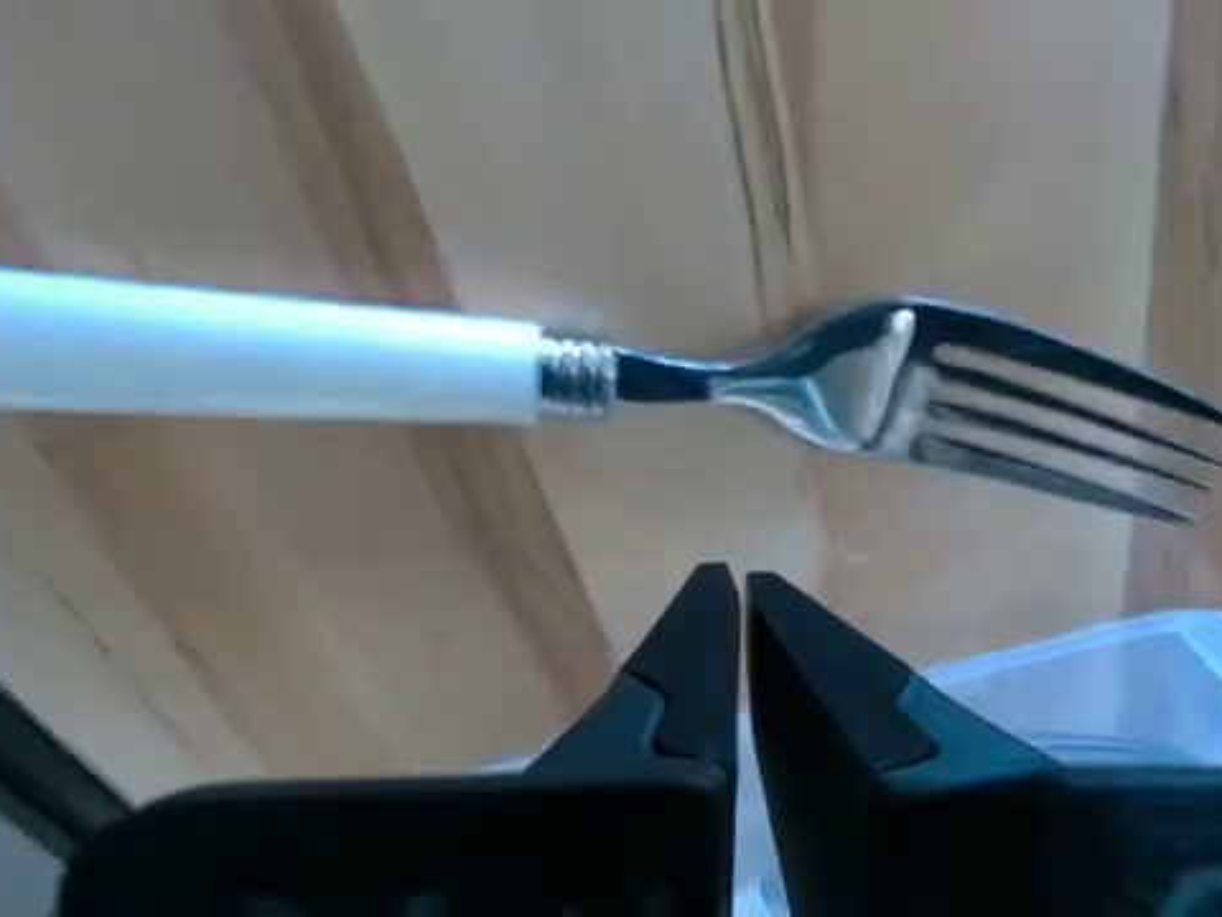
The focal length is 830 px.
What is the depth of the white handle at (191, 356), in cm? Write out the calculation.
Real span ≈ 1.4 cm
Endpoints: (186, 414), (198, 292)
Span in the image = √((198 - 186)² + (414 - 292)²) = 123 px
Distance = focal length × real span / span in the image = 830 × 1.4 / 123 = 9.4 cm
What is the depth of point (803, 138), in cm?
9.4
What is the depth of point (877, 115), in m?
0.093
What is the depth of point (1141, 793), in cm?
3.5
